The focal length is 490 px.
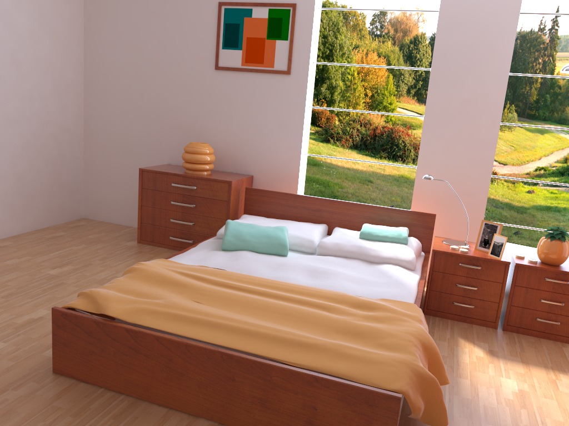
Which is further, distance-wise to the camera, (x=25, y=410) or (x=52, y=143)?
(x=52, y=143)

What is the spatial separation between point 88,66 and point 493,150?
136 inches

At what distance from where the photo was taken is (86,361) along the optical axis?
2.02 meters

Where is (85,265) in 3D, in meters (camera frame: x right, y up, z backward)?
(-1.38, -0.36, -3.42)

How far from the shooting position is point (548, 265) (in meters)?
2.84

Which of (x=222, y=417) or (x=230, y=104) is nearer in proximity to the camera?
(x=222, y=417)

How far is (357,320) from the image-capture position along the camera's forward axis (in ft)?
6.75

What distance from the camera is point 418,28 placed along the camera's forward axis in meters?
5.38

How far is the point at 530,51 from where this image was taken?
4994 millimetres

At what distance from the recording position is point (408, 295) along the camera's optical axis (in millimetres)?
2501

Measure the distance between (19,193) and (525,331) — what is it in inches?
149

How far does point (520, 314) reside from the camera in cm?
289

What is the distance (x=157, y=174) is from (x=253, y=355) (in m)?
2.38

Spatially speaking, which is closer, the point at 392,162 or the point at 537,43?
the point at 537,43

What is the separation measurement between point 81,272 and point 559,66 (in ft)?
15.6

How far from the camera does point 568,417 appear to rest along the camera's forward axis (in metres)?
2.10

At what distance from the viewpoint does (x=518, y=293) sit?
288 cm

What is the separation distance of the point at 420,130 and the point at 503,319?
303 centimetres

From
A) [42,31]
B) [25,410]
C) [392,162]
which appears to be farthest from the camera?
[392,162]

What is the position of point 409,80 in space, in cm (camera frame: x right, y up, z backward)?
(139, 149, -551)

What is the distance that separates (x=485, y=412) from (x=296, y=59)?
2738mm

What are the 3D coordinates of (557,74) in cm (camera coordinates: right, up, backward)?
(272, 138, -490)

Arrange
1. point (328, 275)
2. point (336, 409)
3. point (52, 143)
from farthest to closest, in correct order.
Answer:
point (52, 143), point (328, 275), point (336, 409)
